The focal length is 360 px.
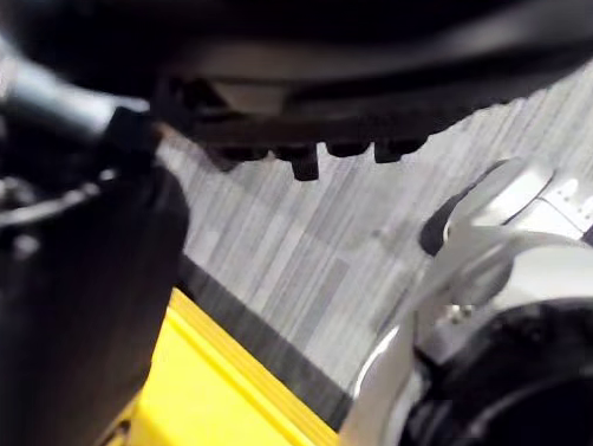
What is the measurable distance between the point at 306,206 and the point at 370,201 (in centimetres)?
12.9

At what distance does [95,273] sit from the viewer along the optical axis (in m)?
0.047

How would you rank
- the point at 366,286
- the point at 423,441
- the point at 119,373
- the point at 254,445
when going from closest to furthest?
the point at 119,373, the point at 423,441, the point at 254,445, the point at 366,286

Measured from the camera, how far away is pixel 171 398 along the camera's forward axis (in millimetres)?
564

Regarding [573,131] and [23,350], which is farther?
[573,131]

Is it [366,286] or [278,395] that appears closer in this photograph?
[278,395]

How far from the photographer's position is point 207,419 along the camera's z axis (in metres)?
0.542

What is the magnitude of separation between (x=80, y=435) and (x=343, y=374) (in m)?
0.700

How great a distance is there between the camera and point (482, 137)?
601mm

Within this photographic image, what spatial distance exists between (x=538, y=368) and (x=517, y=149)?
0.601m

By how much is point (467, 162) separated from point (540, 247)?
0.518 meters

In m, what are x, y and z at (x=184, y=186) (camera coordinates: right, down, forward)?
(-0.264, -0.086, 0.842)

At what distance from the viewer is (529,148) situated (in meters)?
0.575

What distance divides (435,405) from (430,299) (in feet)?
0.152

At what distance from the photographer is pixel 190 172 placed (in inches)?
32.96

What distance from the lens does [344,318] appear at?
695mm

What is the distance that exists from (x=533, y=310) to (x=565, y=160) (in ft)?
1.949

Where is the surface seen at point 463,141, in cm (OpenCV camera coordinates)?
(28.4, -13.8, 61.2)

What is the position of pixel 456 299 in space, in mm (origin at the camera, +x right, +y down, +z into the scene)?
(53, 26, 121)

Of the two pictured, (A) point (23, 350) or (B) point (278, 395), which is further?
(B) point (278, 395)

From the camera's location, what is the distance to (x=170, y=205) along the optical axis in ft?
0.209

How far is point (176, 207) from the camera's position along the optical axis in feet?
0.221

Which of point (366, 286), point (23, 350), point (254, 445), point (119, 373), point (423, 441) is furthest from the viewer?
point (366, 286)
